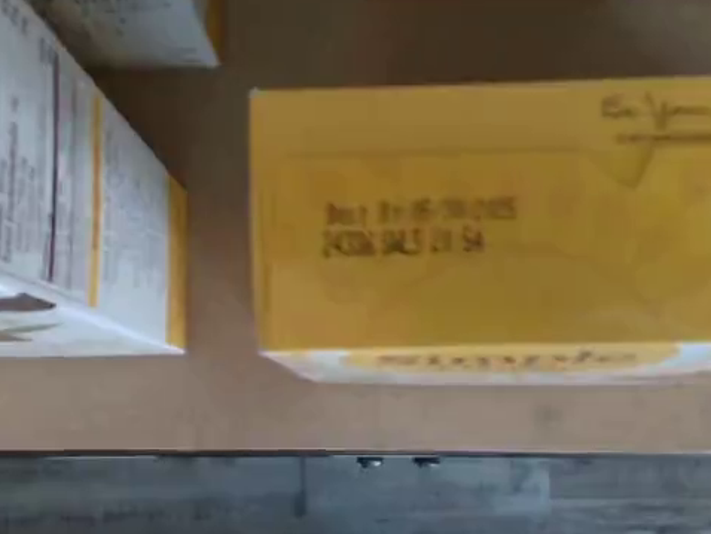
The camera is 27.9 cm above the table.
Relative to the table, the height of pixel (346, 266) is 13.5 cm.
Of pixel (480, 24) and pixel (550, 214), pixel (480, 24) is lower.
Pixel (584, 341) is 13.4 cm above the table.
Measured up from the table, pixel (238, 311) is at 0.0 cm.
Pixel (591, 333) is 13.4 cm above the table.
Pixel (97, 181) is 9.4 cm above the table.
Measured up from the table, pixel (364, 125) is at 13.5 cm.
